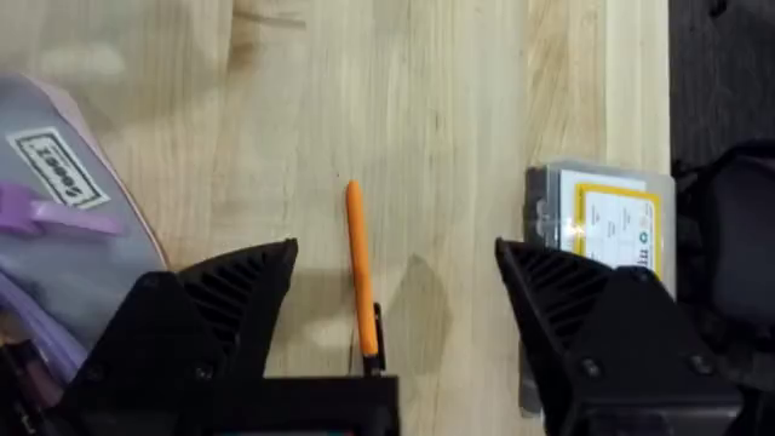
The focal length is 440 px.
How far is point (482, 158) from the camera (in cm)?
34.1
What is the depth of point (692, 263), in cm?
168.6
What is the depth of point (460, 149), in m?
0.333
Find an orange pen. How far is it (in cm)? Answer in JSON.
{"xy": [356, 223], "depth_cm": 29.2}
